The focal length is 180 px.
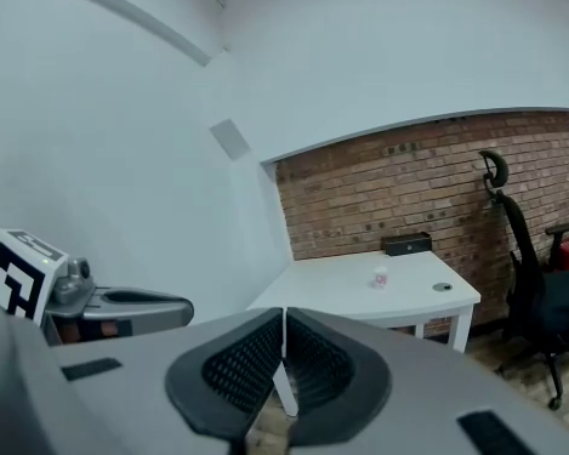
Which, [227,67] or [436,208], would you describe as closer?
[436,208]

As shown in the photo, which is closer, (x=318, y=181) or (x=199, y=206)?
(x=199, y=206)

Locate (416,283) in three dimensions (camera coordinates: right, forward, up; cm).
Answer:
(47.5, 56.0, -20.5)

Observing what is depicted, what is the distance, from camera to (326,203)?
1.097 m

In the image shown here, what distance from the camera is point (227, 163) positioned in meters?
1.034

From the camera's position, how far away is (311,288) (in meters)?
0.778

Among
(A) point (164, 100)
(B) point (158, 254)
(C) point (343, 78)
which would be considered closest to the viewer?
(B) point (158, 254)

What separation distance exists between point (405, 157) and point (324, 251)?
2.466 ft

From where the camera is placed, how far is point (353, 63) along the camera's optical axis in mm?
760

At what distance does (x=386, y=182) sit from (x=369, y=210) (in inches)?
7.48

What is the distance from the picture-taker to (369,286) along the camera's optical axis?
0.650 metres

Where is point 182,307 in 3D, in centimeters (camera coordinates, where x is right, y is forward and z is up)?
(-10.0, 16.0, -7.9)

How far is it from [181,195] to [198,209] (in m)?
0.103

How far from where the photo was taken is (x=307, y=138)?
3.066 ft

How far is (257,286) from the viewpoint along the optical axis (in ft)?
3.614

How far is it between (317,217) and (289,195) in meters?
0.233

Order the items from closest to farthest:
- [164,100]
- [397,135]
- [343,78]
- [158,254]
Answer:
[158,254]
[164,100]
[343,78]
[397,135]

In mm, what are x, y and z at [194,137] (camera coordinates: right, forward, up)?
(-454, 813, 449)

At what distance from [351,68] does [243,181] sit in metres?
0.896

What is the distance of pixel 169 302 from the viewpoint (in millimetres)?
159

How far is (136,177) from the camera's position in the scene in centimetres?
53.8

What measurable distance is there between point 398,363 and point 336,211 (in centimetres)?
108.0

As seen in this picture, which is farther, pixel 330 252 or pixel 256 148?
pixel 330 252
